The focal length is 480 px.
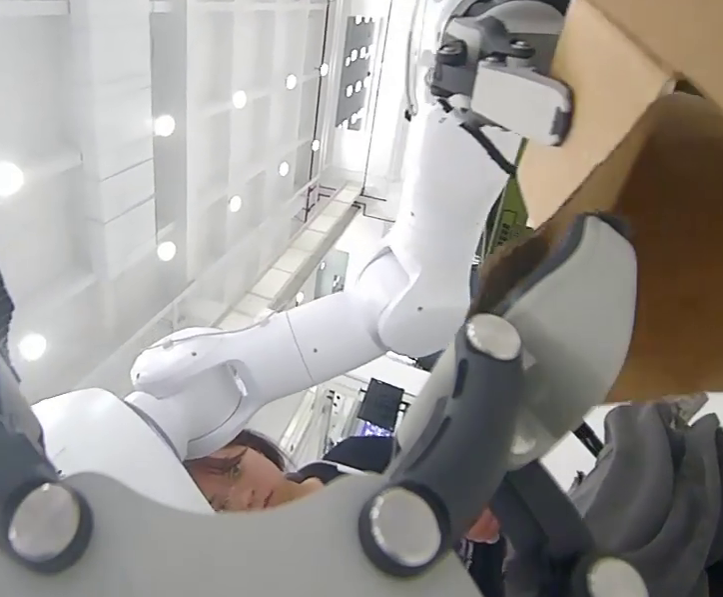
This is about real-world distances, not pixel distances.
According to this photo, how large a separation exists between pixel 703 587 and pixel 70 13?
419.1 cm

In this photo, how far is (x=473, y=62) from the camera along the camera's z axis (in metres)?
0.209

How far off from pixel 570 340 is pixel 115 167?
423.4cm

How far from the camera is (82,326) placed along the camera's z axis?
13.244 feet

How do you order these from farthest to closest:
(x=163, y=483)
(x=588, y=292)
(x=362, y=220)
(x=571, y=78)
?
(x=362, y=220), (x=163, y=483), (x=571, y=78), (x=588, y=292)

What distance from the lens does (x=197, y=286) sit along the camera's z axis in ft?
16.563

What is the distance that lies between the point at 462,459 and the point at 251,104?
528.4 cm

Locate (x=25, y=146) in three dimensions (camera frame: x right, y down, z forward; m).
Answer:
(-2.519, -1.095, 3.044)

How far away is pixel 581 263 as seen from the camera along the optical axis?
0.324 feet

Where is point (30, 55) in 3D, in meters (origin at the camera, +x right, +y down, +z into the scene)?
(-2.393, -1.729, 2.801)

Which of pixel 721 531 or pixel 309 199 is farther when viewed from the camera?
pixel 309 199

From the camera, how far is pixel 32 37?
2.751 m

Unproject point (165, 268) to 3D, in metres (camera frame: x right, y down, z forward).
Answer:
(-1.961, -0.279, 4.641)

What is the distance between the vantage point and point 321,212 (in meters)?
6.106

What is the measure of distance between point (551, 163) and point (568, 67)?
0.034 metres

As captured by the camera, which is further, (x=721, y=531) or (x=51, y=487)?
(x=721, y=531)

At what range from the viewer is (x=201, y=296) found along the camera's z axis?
5.148 meters

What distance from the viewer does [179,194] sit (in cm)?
434.3

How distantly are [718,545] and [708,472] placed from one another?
0.088m

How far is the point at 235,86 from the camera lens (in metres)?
4.455

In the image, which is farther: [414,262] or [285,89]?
[285,89]

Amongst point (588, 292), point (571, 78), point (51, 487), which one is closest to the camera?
point (51, 487)

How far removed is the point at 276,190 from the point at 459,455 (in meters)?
5.864
